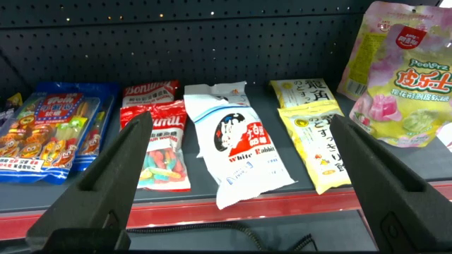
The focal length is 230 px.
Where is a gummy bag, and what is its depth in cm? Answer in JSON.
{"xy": [402, 109], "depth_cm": 39.3}
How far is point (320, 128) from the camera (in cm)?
42.3
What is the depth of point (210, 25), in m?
0.440
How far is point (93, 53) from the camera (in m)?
0.457
